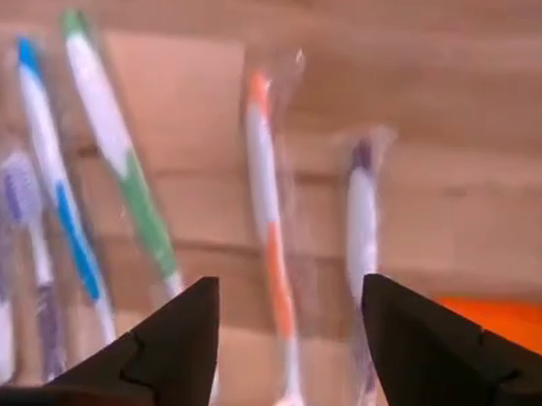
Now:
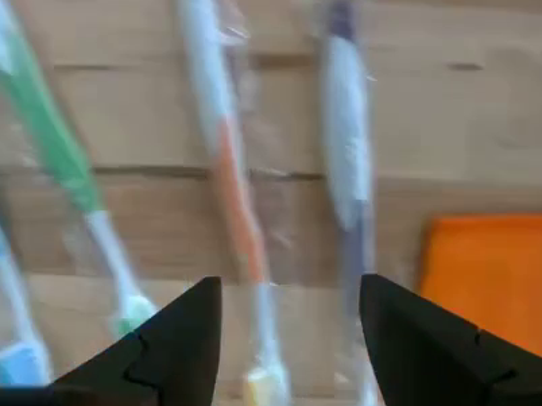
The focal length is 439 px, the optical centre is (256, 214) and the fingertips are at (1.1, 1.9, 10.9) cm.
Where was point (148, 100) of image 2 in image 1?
[219, 200]
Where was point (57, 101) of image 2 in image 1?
[154, 197]
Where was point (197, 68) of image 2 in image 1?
[256, 181]
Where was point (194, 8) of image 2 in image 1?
[257, 141]
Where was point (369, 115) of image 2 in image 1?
[380, 220]
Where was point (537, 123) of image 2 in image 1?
[512, 234]
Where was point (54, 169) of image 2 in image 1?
[147, 243]
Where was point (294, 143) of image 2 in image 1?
[323, 236]
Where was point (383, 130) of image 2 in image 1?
[392, 232]
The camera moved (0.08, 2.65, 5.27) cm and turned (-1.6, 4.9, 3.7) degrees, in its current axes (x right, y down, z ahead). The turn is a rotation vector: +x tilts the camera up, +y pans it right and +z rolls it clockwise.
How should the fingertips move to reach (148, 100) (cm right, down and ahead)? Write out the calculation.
In image 1: (219, 200)
Lens distortion: small
Without the rotation = (219, 200) rotated by (1.6, -4.9, -3.7) degrees = (180, 191)
Disparity in y = 191 − 100 = 91 px
Pixels from centre = 191 − 214 = -23 px
Depth = (focal length × move down − pixels from centre × move ahead) ÷ disparity = (439 × 2.65 − (-23) × 5.27) ÷ 91 = (1163.35 − (-121.21)) ÷ 91 = 1284.56 ÷ 91 = 14.1 cm
Right of the camera = (x − centre x) × depth ÷ focal length = (148 − 256) × 14.1 ÷ 439 = -3.5 cm
Down from the camera = (y − centre y) × depth ÷ focal length = (100 − 214) × 14.1 ÷ 439 = -3.7 cm
From the fingertips = (right, down, depth) − fingertips = (-3.5, -3.7, 14.1) − (1.1, 1.9, 10.9) = (-4.6, -5.6, 3.2) cm
Would closing now pinch that exact spot? no
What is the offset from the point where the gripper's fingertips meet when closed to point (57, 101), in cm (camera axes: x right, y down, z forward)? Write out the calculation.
In image 1: (154, 197)
Lens distortion: small
Without the rotation = (154, 197) rotated by (1.6, -4.9, -3.7) degrees = (112, 192)
Disparity in y = 192 − 101 = 91 px
Pixels from centre = 192 − 214 = -22 px
Depth = (focal length × move down − pixels from centre × move ahead) ÷ disparity = (439 × 2.65 − (-22) × 5.27) ÷ 91 = (1163.35 − (-115.94)) ÷ 91 = 1279.29 ÷ 91 = 14.1 cm
Right of the camera = (x − centre x) × depth ÷ focal length = (57 − 256) × 14.1 ÷ 439 = -6.4 cm
Down from the camera = (y − centre y) × depth ÷ focal length = (101 − 214) × 14.1 ÷ 439 = -3.6 cm
From the fingertips = (right, down, depth) − fingertips = (-6.4, -3.6, 14.1) − (1.1, 1.9, 10.9) = (-7.5, -5.5, 3.2) cm
Would closing now pinch that exact spot? no
